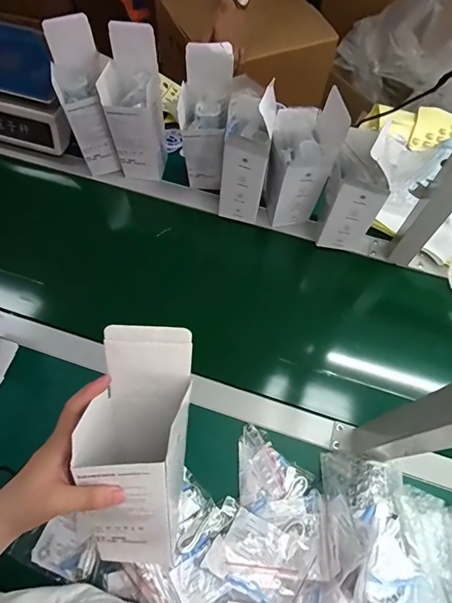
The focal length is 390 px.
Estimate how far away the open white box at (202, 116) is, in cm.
64.8
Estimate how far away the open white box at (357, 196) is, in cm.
61.3
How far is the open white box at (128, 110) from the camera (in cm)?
67.4
